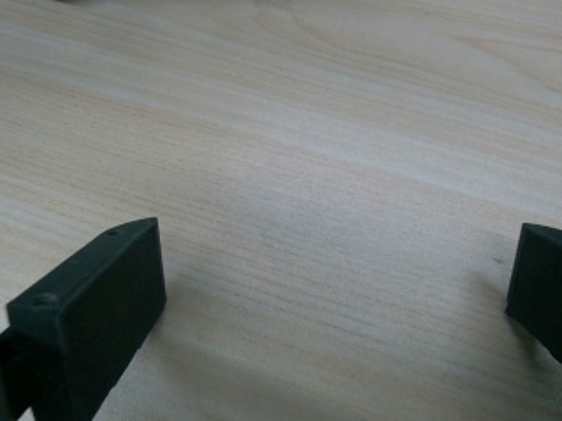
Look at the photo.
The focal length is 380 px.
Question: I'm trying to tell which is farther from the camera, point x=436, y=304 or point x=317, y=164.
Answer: Point x=317, y=164.

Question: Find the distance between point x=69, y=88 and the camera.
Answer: 17.5 centimetres.

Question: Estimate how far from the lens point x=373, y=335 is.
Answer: 11.6 centimetres.

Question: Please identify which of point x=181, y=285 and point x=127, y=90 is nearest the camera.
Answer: Point x=181, y=285.

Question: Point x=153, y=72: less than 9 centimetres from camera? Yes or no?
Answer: No.

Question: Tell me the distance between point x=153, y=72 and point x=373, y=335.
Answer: 14.8 centimetres.

